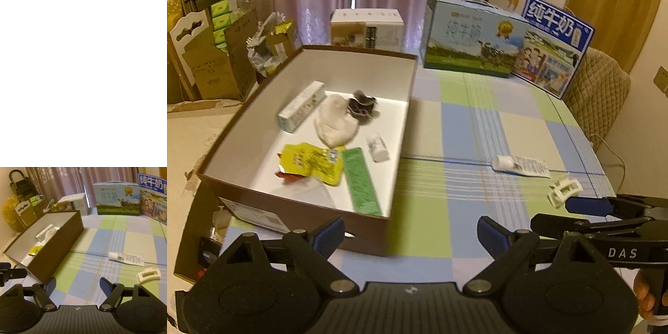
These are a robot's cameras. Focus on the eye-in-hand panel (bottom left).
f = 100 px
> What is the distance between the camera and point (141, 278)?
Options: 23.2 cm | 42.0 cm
23.2 cm
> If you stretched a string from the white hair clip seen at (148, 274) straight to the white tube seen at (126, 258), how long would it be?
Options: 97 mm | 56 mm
97 mm
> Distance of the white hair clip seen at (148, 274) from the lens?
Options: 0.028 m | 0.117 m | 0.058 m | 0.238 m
0.238 m
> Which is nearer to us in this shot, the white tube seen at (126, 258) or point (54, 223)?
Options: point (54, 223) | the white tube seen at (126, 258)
the white tube seen at (126, 258)
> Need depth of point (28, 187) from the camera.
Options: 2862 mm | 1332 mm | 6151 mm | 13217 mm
1332 mm
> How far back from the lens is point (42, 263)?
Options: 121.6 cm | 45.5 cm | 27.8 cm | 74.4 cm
27.8 cm
